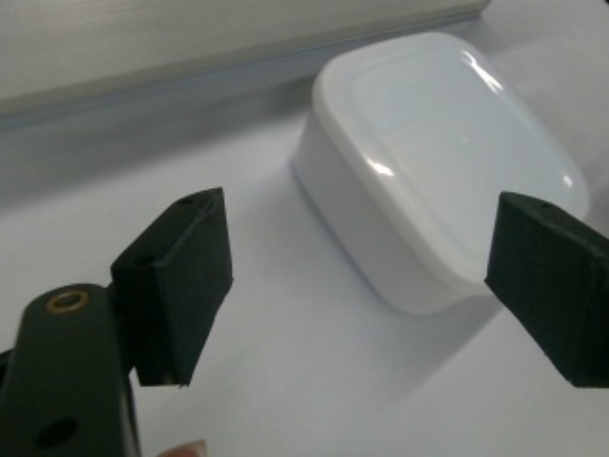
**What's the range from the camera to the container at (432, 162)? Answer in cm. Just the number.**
17.1

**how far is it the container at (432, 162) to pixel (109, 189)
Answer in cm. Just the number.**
14.5

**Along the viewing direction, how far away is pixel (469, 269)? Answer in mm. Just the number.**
151

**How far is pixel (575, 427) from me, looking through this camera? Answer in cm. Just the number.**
20.7

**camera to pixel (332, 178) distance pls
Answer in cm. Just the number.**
19.0

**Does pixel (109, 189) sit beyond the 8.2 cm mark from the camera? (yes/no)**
Yes

